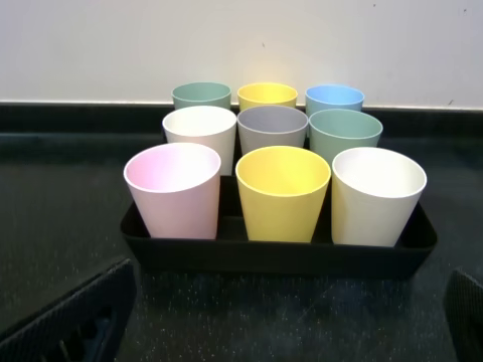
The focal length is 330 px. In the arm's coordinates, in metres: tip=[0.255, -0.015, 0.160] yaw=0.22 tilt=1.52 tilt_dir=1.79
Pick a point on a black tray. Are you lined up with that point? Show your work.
Black tray: at (280, 255)
Going straight down, the gripper lands: below the picture
Error right in the picture ≈ 0.001 m
Error up in the picture ≈ 0.134 m
Picture right, in the arm's axes = (cos(yaw), sin(yaw)) = (cos(0.22), sin(0.22)) = (0.976, 0.218)
Picture up, in the arm's axes = (-sin(yaw), cos(yaw)) = (-0.218, 0.976)
Move = error right · picture right + error up · picture up = 0.001 · (0.976, 0.218) + 0.134 · (-0.218, 0.976) = (-0.028, 0.131) m
New position = tip + move = (0.255, -0.015) + (-0.028, 0.131) = (0.227, 0.116) m
Length of the move = √((-0.028)² + 0.131²) = 0.134 m
Lined up (within 0.02 m)? 0.134 ≥ 0.02, so no
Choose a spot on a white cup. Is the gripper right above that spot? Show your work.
White cup: at (377, 196)
Going straight down, the gripper lands: below the picture
Error right in the picture ≈ 0.069 m
Error up in the picture ≈ 0.137 m
Picture right, in the arm's axes = (cos(yaw), sin(yaw)) = (cos(0.22), sin(0.22)) = (0.976, 0.218)
Picture up, in the arm's axes = (-sin(yaw), cos(yaw)) = (-0.218, 0.976)
Move = error right · picture right + error up · picture up = 0.069 · (0.976, 0.218) + 0.137 · (-0.218, 0.976) = (0.037, 0.149) m
New position = tip + move = (0.255, -0.015) + (0.037, 0.149) = (0.292, 0.134) m
Length of the move = √(0.037² + 0.149²) = 0.154 m
Lined up (within 0.02 m)? 0.154 ≥ 0.02, so no
